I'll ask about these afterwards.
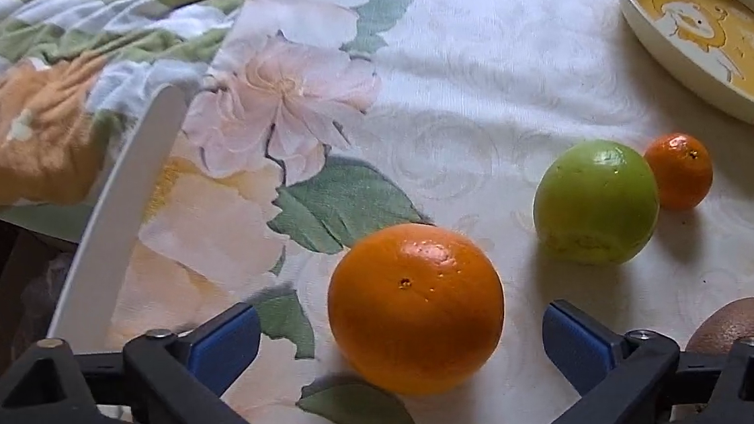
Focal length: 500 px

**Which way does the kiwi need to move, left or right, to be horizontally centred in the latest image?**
left

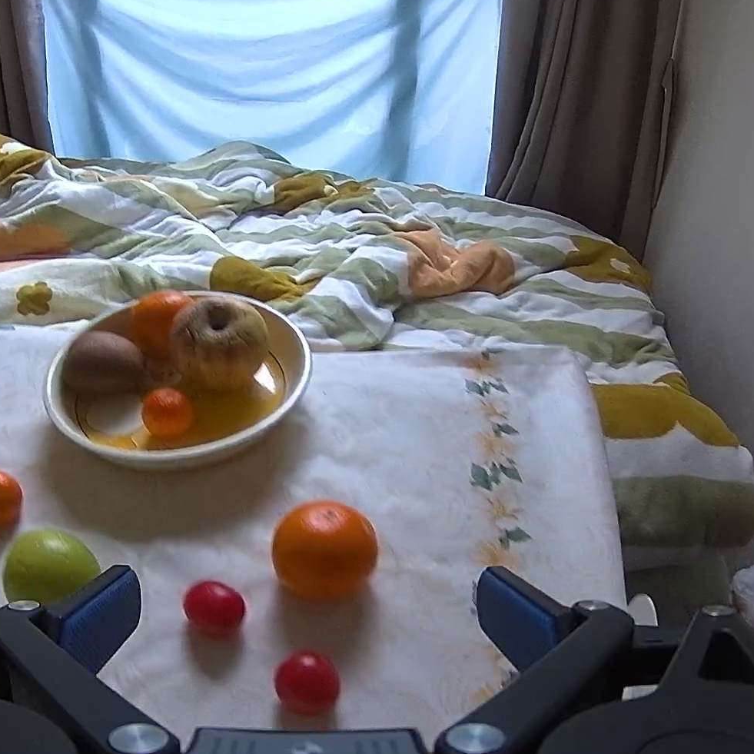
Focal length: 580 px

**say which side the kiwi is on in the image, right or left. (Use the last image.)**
left

